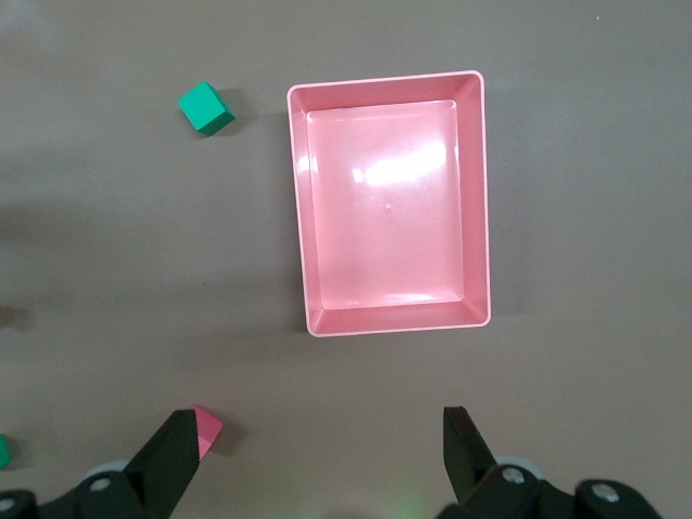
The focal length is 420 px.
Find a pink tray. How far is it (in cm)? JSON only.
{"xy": [390, 150], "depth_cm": 60.9}
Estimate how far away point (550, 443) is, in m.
0.667
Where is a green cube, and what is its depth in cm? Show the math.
Position in the image: (202, 105)
Endpoints: (189, 121), (222, 98)
Size in the image = sqrt((222 - 189)**2 + (121 - 98)**2) = 40 px
Actual size ~ 5.5 cm
Distance = focal length * actual size / size in the image = 420 * 5.5 / 40 = 57.8 cm
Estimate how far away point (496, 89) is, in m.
0.593
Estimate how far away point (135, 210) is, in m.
0.634
